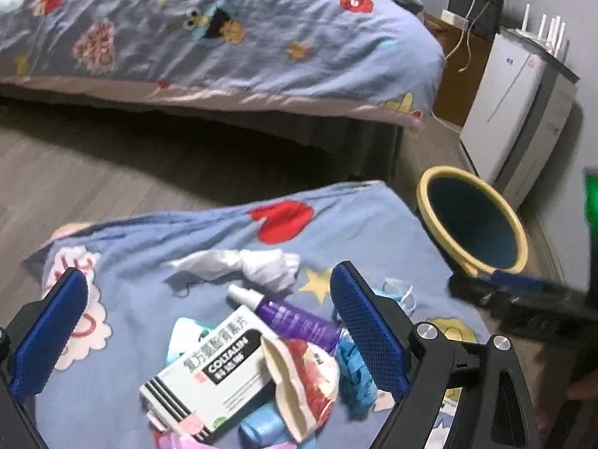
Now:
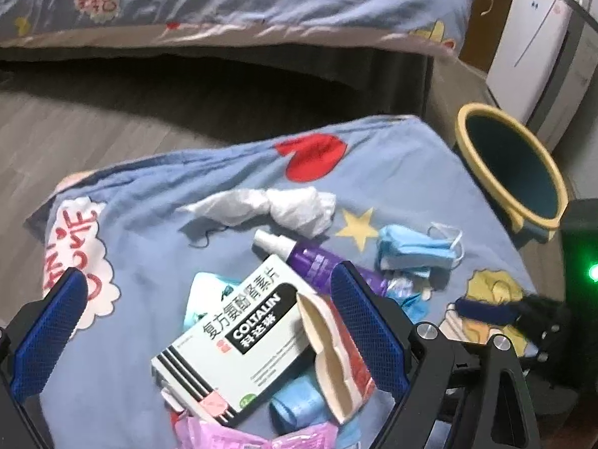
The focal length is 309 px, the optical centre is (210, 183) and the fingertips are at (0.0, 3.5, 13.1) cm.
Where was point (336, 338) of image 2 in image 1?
[293, 373]
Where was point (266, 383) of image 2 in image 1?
[236, 408]
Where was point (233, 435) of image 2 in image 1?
out of view
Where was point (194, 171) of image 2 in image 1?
[179, 231]
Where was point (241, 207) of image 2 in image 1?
[217, 265]
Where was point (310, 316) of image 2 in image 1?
[272, 356]
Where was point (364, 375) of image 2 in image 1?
[320, 403]
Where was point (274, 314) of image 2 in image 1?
[243, 353]
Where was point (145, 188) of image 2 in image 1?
[135, 243]
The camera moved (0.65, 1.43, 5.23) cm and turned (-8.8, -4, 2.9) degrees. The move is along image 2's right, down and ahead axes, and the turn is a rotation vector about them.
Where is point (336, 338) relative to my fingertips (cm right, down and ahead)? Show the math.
In image 1: (293, 373)
Lens distortion: too large to triangulate
Depth by eye ~ 16.9 cm
Right of the camera ~ 8.1 cm
Down from the camera ~ 10.0 cm
Offset = (right, down, depth) - fingertips = (8.1, 10.0, 16.9) - (0.0, 3.5, 13.1) = (8.1, 6.5, 3.8) cm
Would closing now pinch that exact spot? no
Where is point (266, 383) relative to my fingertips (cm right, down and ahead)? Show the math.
In image 1: (236, 408)
Lens distortion: too large to triangulate
Depth by eye ~ 18.1 cm
Right of the camera ~ 4.0 cm
Down from the camera ~ 14.0 cm
Offset = (right, down, depth) - fingertips = (4.0, 14.0, 18.1) - (0.0, 3.5, 13.1) = (4.0, 10.5, 5.0) cm
Would closing now pinch that exact spot? no
